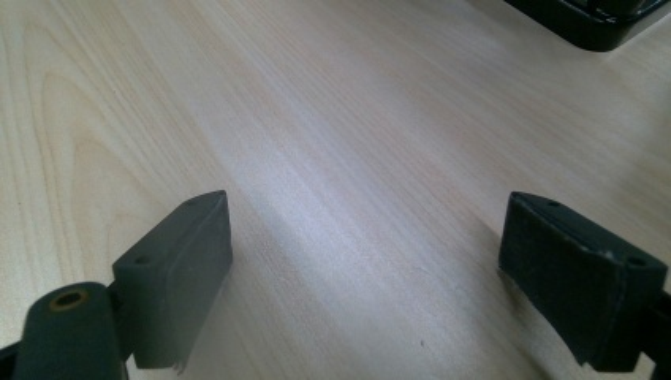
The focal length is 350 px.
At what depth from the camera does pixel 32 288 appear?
99 mm

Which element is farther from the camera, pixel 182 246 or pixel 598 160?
pixel 598 160

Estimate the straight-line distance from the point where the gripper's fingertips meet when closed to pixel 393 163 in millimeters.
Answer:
20

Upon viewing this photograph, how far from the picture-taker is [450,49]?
146 mm

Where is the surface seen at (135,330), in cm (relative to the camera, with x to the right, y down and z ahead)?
(-3.6, 2.5, 6.1)

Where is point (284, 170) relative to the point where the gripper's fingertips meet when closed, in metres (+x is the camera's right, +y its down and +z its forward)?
(-0.026, -0.013, 0.006)

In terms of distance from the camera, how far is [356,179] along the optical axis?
0.380 ft

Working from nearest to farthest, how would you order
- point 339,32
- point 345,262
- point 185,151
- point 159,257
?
point 159,257 → point 345,262 → point 185,151 → point 339,32

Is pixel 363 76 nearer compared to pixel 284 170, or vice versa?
pixel 284 170

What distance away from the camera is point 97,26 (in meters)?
0.16

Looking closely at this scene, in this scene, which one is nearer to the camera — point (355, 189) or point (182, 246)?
point (182, 246)

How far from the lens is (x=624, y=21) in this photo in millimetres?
134

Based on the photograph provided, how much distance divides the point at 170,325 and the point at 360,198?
6.6 cm

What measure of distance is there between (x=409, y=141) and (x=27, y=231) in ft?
0.42

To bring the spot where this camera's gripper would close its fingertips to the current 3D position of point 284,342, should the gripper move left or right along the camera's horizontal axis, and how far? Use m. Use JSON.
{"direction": "left", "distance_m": 0.022}

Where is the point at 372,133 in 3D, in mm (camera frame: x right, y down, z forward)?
(14, -20, 125)

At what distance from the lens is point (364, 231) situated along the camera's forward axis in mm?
106

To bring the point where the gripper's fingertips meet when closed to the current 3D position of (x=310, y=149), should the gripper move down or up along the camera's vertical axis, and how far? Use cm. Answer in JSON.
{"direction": "up", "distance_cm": 2.1}

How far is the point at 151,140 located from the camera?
0.409 feet

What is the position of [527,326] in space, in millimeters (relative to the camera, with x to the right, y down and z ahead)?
(52, 37, 92)

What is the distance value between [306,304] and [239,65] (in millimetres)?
101

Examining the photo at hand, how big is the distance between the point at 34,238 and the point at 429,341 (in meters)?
0.12

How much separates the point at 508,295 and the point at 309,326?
5.7 centimetres

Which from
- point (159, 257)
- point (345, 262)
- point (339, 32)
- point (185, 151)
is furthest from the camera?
point (339, 32)

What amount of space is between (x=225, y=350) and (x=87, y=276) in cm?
4.9

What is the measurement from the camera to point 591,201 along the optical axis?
0.363ft

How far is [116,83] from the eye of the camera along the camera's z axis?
0.455 ft
